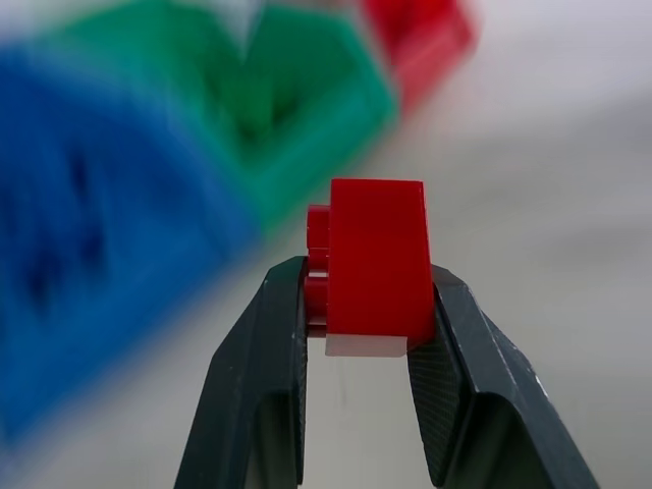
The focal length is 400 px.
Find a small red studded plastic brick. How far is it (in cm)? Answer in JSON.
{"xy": [376, 258], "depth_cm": 7.6}
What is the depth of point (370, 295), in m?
0.074
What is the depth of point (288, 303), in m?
0.072
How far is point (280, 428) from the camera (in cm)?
6.1
